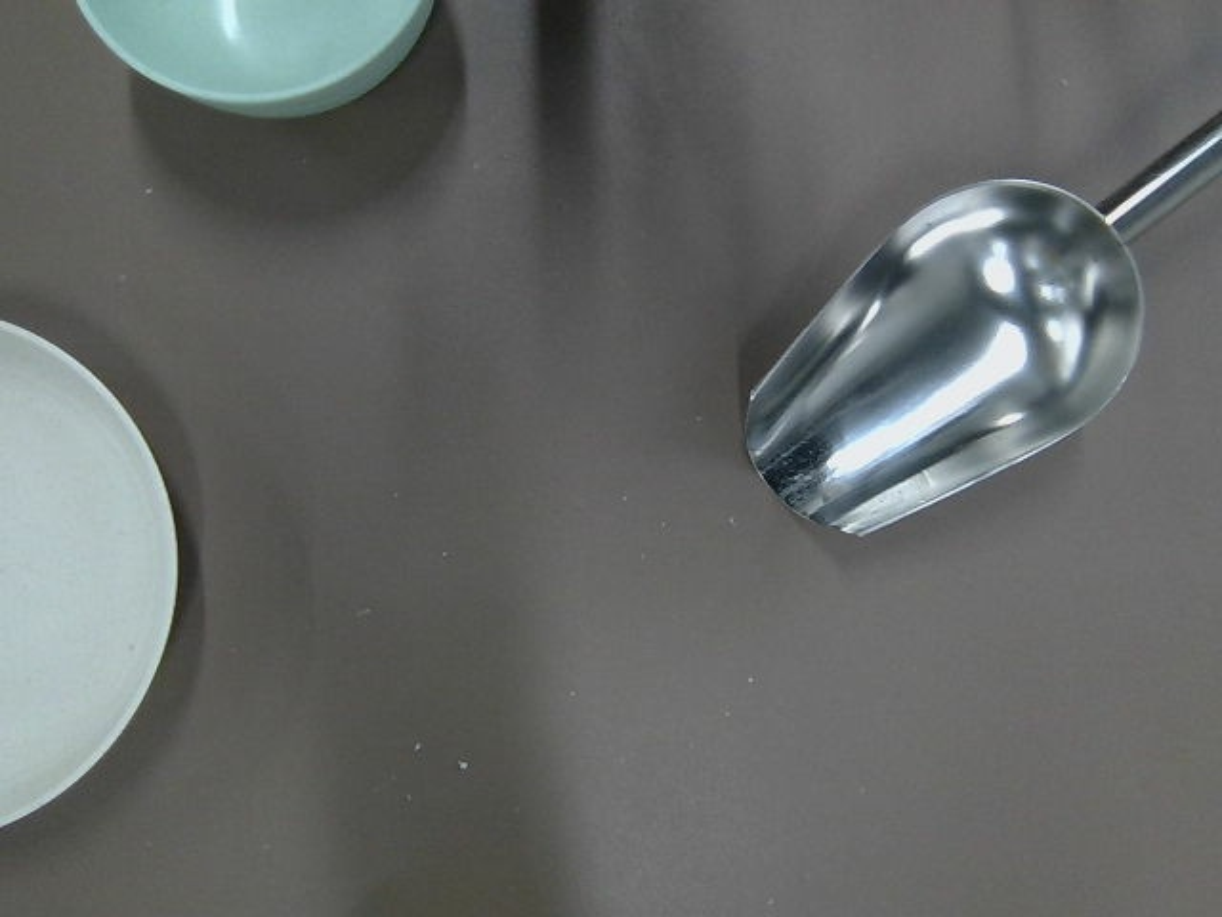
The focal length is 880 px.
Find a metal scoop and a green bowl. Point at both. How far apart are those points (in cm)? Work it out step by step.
Metal scoop: at (946, 354), depth: about 33.2 cm
Green bowl: at (258, 46), depth: about 35.5 cm
Difference across the image: about 29.7 cm
Depth difference = 35.5 - 33.2 = 2.3 cm
Total distance = sqrt(difference across the image^2 + depth difference^2) = sqrt(29.7^2 + 2.3^2) = 29.8 cm
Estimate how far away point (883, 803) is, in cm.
34.8
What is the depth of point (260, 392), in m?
0.35
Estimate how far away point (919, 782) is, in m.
0.35
